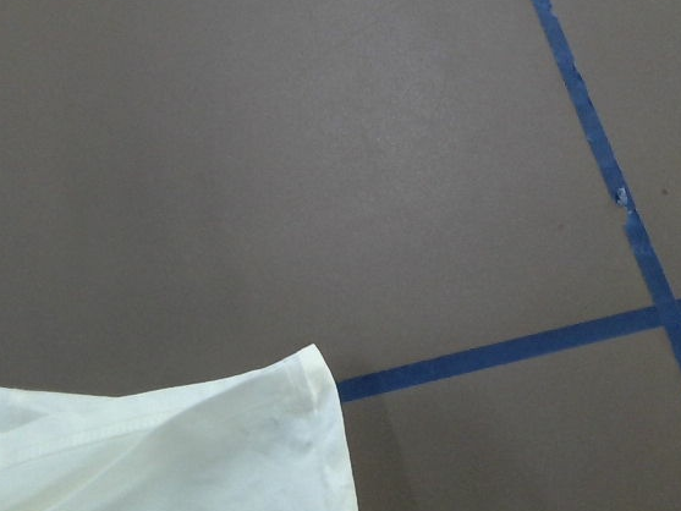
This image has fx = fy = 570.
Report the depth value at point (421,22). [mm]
Approximately 317 mm.

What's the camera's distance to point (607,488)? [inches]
Depth: 9 in.

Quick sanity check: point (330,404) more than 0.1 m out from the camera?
Yes

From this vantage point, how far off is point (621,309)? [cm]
26 cm, roughly.

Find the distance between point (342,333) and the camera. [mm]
Point (342,333) sits about 267 mm away.

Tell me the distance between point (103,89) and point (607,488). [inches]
They're about 13 in apart.

